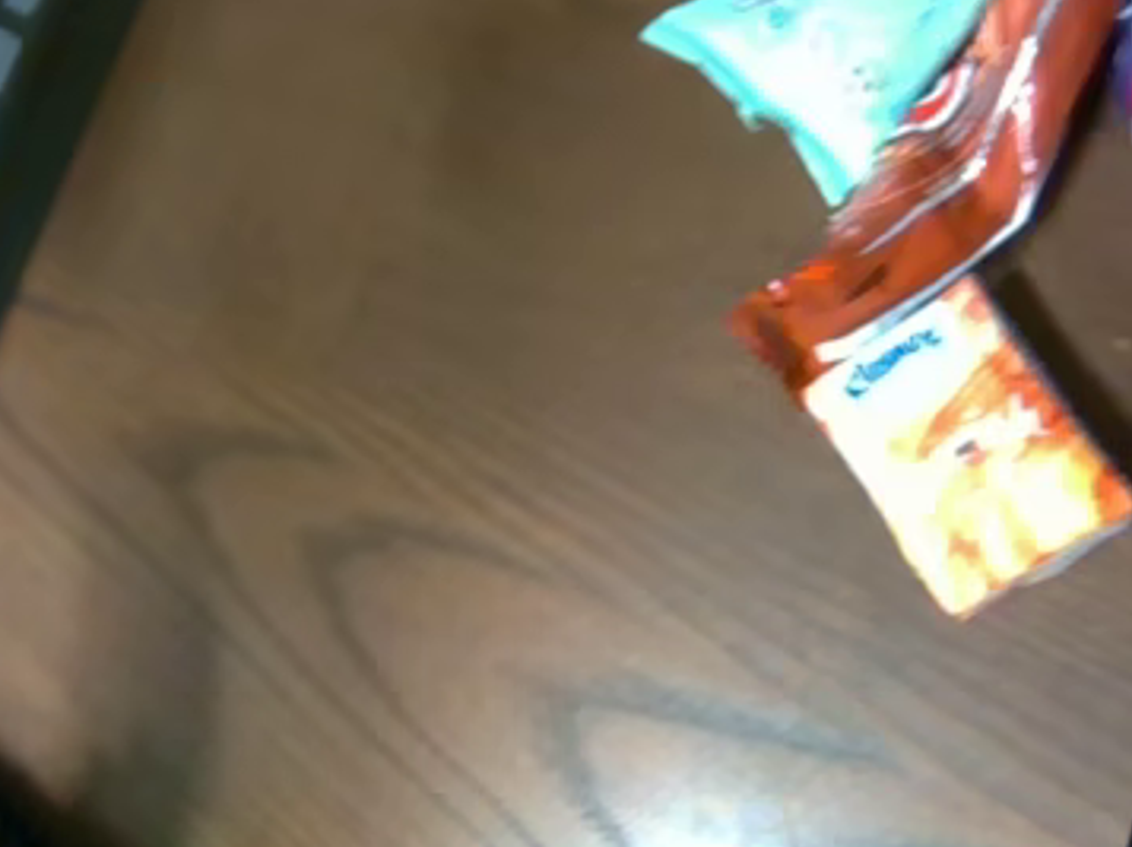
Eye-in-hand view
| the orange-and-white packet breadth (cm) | 5.0 |
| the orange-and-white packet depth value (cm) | 25.1 |
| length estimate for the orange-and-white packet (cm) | 7.8 |
